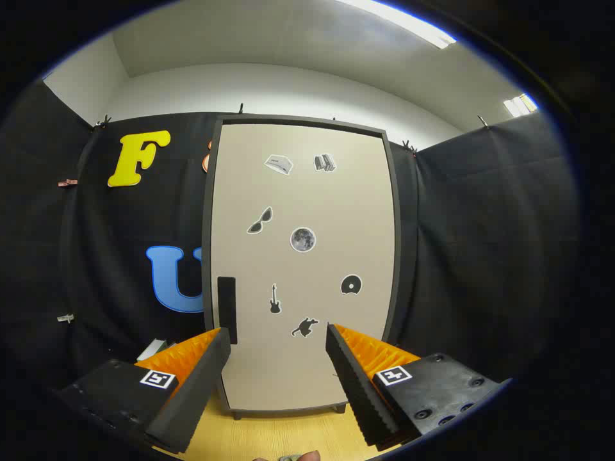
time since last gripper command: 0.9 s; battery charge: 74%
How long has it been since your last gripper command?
It has been 0.9 s since my last gripper command.
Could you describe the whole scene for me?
I'm facing a pale panel in a dark frame, decorated with stickers that include a guitar, sunglasses and a moon. Black cloth hangs on both sides, with large colourful letters on the left, and there are lights on the ceiling above. My gripper reaches in from the bottom of the view.
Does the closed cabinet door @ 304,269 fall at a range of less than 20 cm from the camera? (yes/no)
no
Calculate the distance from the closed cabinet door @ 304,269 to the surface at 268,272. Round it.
distance from the closed cabinet door @ 304,269 to the surface at 268,272 is roughly 6 cm
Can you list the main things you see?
I see a pale door with stickers and a dark handle, black curtains, a yellow letter F, a blue letter U, ceiling lights and my two gripper fingers.
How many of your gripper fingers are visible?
Two of my gripper fingers are visible.
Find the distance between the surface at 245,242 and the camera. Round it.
The surface at 245,242 is at a depth of 32 cm.
